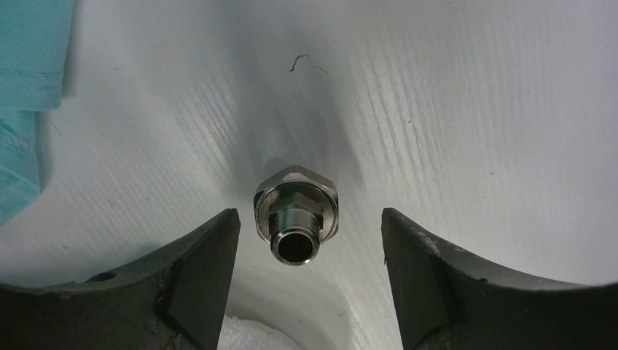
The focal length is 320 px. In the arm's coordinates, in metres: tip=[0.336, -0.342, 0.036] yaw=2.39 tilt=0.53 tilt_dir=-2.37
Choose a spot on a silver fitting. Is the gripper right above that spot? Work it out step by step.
Silver fitting: at (296, 197)
Where the gripper would land: (310, 215)
Gap right in the picture ≈ -0.006 m
Gap up in the picture ≈ 0.014 m
Picture right, in the arm's axes = (cos(yaw), sin(yaw)) = (cos(2.39), sin(2.39)) = (-0.731, 0.683)
Picture up, in the arm's axes = (-sin(yaw), cos(yaw)) = (-0.683, -0.731)
Move = gap right × picture right + gap up × picture up = -0.006 × (-0.731, 0.683) + 0.014 × (-0.683, -0.731) = (-0.005, -0.014) m
Goal = tip + move = (0.336, -0.342) + (-0.005, -0.014) = (0.331, -0.356) m
Distance to move = √((-0.005)² + (-0.014)²) = 0.015 m
Lined up (within 0.02 m)? 0.015 < 0.02, so yes
